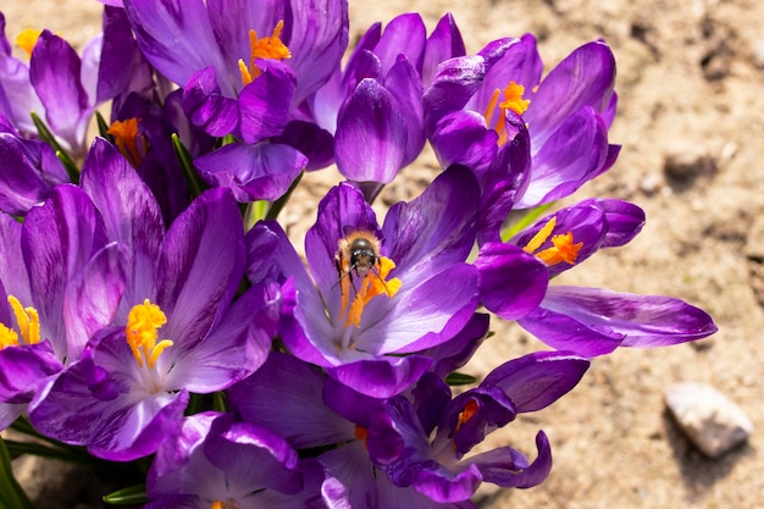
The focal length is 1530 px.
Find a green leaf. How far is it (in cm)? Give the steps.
Position in the image: (188, 166)
Endpoints: (173, 133), (199, 194)
Apparent span = √((199 − 173)² + (194 − 133)²) = 66 px
Actual span ≈ 1.4 cm
Depth = focal length × actual span ÷ apparent span = 1530 × 1.4 ÷ 66 = 32.5 cm
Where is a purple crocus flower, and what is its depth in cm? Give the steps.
Position in the image: (159, 319)
Endpoints: (115, 458), (203, 194)
Apparent span = √((203 − 115)² + (458 − 194)²) = 278 px
Actual span ≈ 5.5 cm
Depth = focal length × actual span ÷ apparent span = 1530 × 5.5 ÷ 278 = 30.3 cm
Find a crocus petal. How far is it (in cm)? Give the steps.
Position in the image: (614, 320)
Endpoints: (521, 320), (714, 325)
Apparent span = √((714 − 521)² + (325 − 320)²) = 193 px
Actual span ≈ 4.1 cm
Depth = focal length × actual span ÷ apparent span = 1530 × 4.1 ÷ 193 = 32.5 cm
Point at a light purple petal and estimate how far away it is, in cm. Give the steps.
Position in the image: (200, 265)
Endpoints: (181, 341), (221, 189)
Apparent span = √((221 − 181)² + (341 − 189)²) = 157 px
Actual span ≈ 3.1 cm
Depth = focal length × actual span ÷ apparent span = 1530 × 3.1 ÷ 157 = 30.2 cm
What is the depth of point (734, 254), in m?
0.475
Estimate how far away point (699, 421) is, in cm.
42.7
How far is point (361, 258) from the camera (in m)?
0.304
